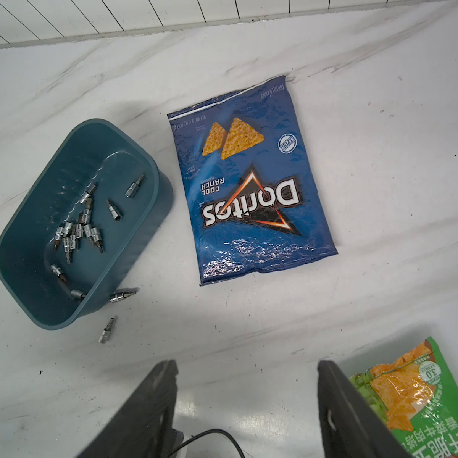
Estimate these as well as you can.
the storage box located at (20, 254) horizontal offset from tool tip: 0.33 m left
fingertip plane to the storage box located at (20, 254): 0.25 m
